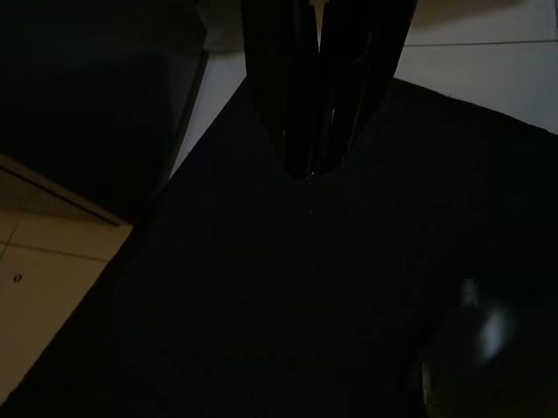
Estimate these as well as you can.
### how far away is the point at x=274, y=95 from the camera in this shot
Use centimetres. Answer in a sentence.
Relative to the camera, the point at x=274, y=95 sits at a depth of 7.6 centimeters.

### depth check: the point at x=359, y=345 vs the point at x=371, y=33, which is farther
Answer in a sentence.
From the camera's viewpoint, the farther of the point at x=359, y=345 and the point at x=371, y=33 is the point at x=359, y=345.

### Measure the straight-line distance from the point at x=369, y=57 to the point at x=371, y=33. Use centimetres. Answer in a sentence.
From the point at x=369, y=57 to the point at x=371, y=33 it is 0.4 centimeters.

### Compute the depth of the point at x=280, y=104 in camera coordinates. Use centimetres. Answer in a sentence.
In camera coordinates, the point at x=280, y=104 has a depth of 7.7 centimeters.

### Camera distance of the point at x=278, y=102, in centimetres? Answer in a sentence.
Along the camera's viewing axis, the point at x=278, y=102 is 7.7 centimeters out.

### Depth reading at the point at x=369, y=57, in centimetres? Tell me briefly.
The depth of the point at x=369, y=57 is 6.8 centimeters.

